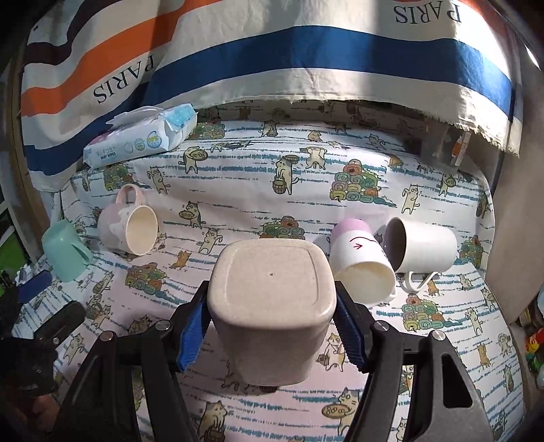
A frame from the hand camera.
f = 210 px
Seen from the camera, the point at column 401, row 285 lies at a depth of 10.1 in.
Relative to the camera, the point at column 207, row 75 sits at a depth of 10.0 in.
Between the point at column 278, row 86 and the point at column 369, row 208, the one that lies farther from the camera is the point at column 369, row 208.
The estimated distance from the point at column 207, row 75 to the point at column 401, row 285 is 17.3 in.
